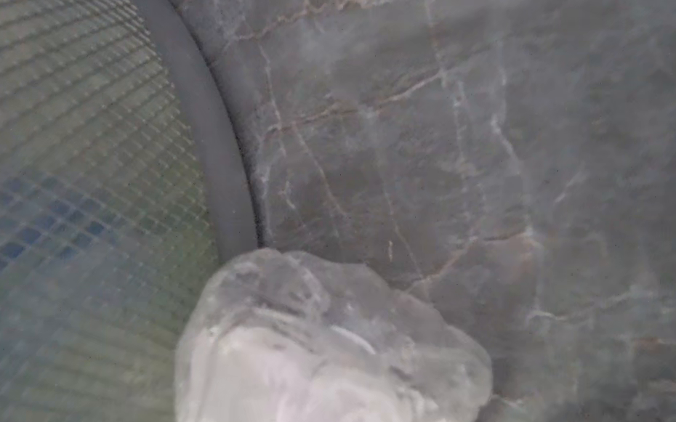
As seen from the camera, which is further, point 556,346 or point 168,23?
point 168,23

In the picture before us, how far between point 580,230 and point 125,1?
4.58 inches

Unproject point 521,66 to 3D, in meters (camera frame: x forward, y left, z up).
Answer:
(0.098, -0.036, 0.026)

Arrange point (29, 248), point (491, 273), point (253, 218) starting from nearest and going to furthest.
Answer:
point (29, 248) < point (491, 273) < point (253, 218)

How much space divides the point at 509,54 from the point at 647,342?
0.058 metres

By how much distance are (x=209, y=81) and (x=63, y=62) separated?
0.042 metres

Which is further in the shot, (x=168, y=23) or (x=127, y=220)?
(x=168, y=23)

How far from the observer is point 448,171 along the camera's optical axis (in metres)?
0.107

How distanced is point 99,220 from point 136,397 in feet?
0.117

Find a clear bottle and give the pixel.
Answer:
[317,418]

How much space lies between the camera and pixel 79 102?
9.8cm

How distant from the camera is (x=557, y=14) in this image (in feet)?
0.310

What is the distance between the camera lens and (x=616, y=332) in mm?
92

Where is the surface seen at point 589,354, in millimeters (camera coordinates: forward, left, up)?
(94, -50, -27)

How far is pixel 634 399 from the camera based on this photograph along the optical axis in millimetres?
90

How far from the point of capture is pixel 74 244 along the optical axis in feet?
0.295

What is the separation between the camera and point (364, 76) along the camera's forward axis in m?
0.116

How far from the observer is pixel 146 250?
0.103 meters
